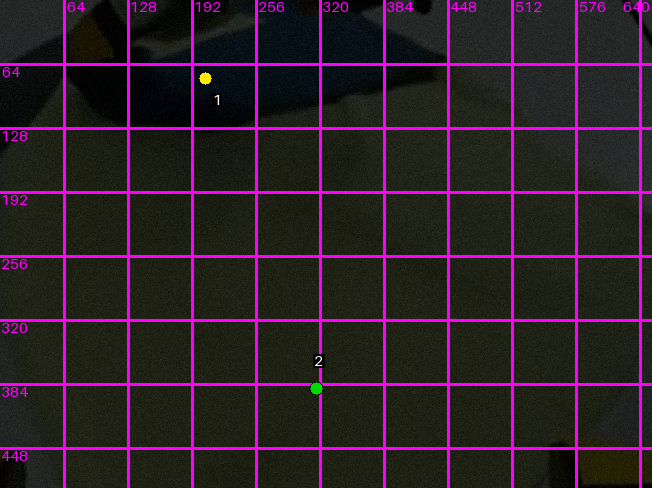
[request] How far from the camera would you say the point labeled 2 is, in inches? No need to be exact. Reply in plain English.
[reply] 7 inches from the camera.
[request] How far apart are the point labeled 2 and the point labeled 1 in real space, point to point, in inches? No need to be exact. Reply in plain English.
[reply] Looks like 9 inches.
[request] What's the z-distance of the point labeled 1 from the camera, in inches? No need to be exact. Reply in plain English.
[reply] Roughly 13 inches from the viewpoint.
